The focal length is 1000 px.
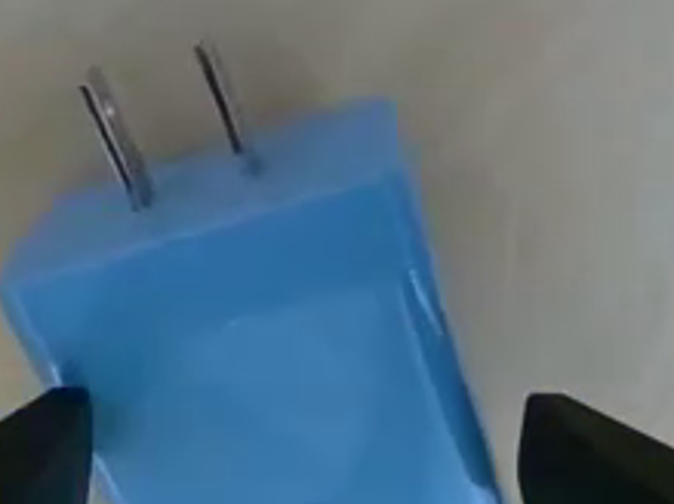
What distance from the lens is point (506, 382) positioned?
0.151m

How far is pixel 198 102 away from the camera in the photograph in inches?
5.02

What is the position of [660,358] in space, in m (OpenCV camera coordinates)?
(0.047, 0.016, 0.154)

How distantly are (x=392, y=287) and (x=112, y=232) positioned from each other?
3.0 cm

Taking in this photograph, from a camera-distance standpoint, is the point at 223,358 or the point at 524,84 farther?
the point at 524,84

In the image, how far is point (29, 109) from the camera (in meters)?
0.123

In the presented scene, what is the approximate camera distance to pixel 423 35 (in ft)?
0.427

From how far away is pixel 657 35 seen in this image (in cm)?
13.6

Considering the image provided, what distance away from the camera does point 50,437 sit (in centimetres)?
8.9

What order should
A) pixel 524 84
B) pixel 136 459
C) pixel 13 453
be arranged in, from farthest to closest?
1. pixel 524 84
2. pixel 136 459
3. pixel 13 453

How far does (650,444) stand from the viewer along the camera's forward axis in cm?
9.5

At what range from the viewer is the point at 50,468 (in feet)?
0.278

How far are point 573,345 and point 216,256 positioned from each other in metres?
0.072

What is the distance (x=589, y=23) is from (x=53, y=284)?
77mm

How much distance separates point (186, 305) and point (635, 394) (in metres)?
0.084

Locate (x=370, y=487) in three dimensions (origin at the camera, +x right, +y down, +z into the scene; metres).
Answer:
(0.003, 0.025, 0.108)

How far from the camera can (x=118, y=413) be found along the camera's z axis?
0.341 feet

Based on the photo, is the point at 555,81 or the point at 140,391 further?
the point at 555,81

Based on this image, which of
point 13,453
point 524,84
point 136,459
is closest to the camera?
point 13,453

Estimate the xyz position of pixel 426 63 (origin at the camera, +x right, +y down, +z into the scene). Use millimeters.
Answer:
(11, -24, 131)

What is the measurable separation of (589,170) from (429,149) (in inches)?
0.90

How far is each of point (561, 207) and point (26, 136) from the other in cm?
7.3

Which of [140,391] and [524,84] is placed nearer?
[140,391]
